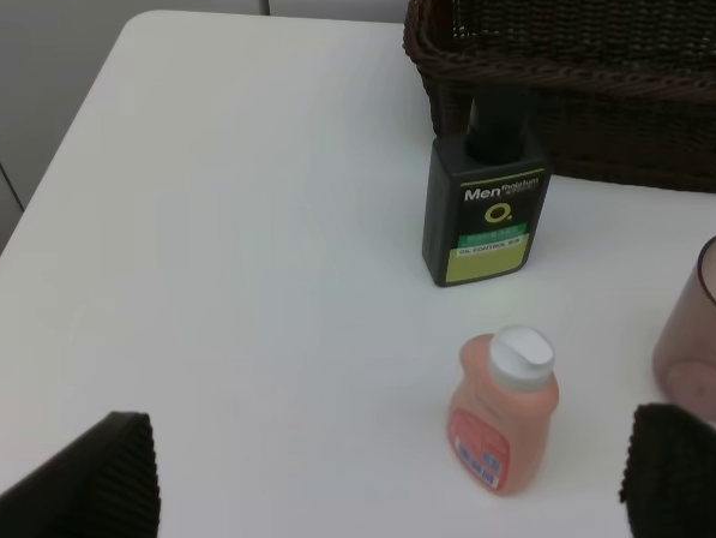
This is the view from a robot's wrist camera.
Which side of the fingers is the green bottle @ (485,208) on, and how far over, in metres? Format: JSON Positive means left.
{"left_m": -0.073}
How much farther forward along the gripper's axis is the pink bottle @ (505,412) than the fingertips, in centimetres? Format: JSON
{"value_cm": 21.3}
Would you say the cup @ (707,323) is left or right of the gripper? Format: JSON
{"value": "right"}
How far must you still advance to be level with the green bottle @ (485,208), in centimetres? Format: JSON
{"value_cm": 34.4}
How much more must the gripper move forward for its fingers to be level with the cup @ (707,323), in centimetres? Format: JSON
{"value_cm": 25.2}
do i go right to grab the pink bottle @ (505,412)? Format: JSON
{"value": true}
